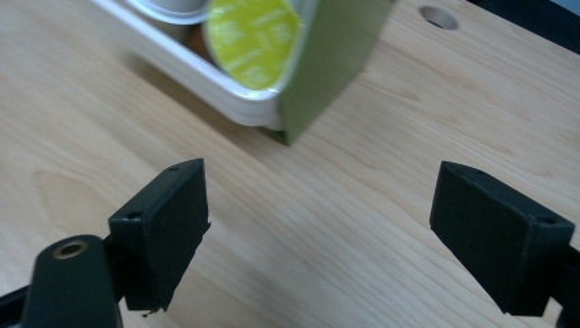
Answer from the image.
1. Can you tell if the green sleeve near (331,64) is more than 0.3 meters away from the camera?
no
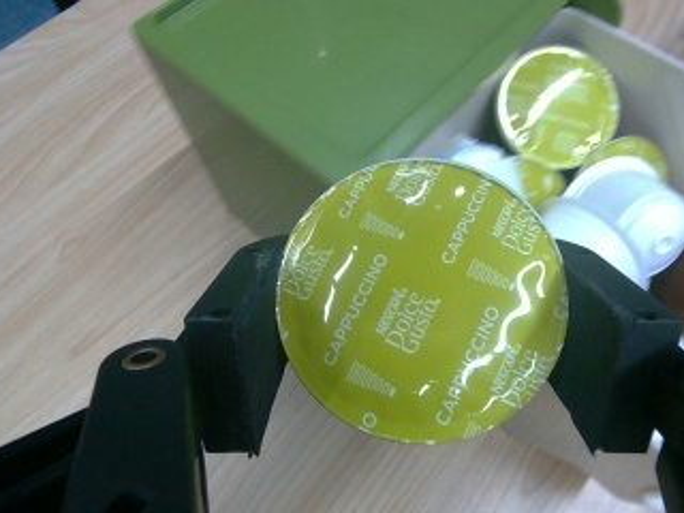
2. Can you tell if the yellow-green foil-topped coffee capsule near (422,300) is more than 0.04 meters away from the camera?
yes
